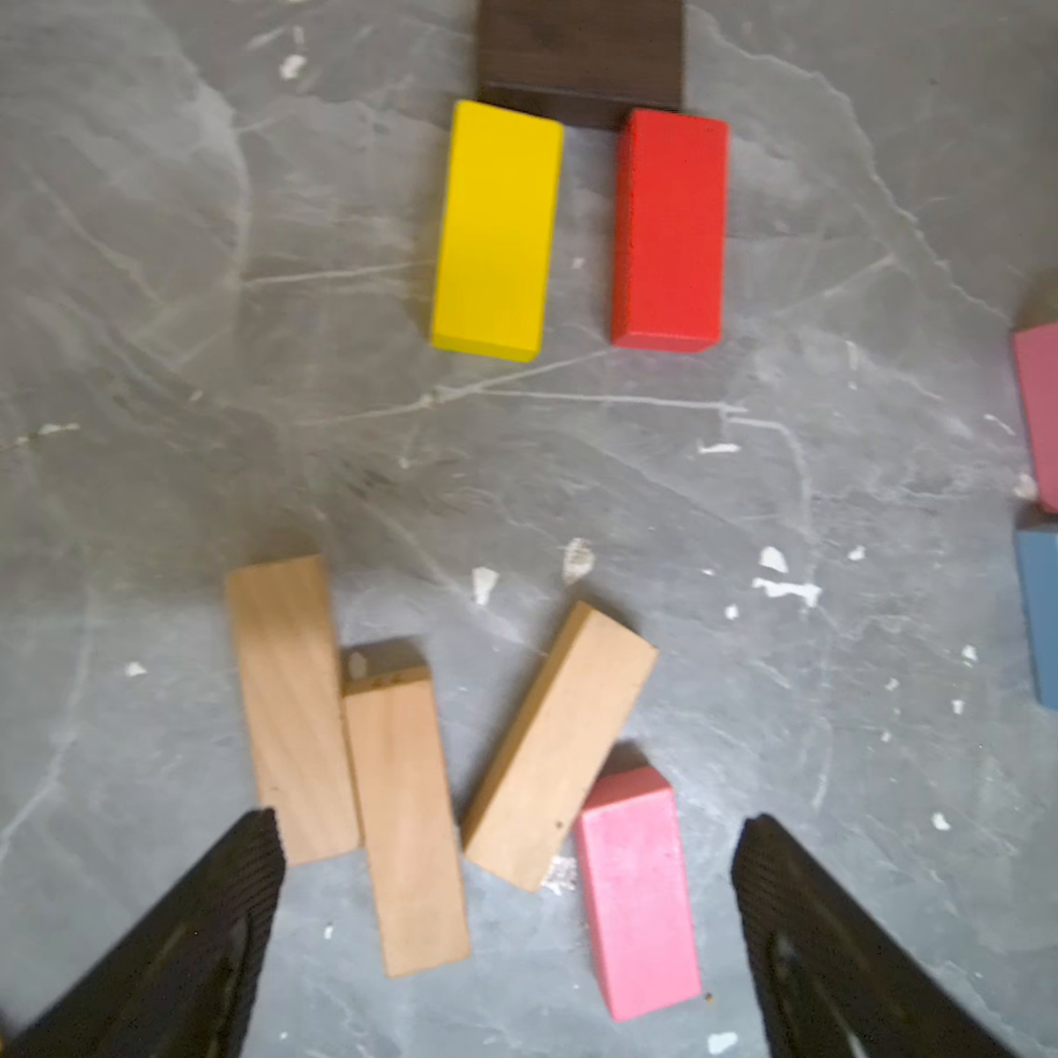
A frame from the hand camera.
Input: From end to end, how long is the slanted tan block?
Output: Best guess, 76 mm.
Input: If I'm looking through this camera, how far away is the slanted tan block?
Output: 170 mm, roughly.
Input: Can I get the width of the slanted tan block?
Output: It measures about 29 mm.
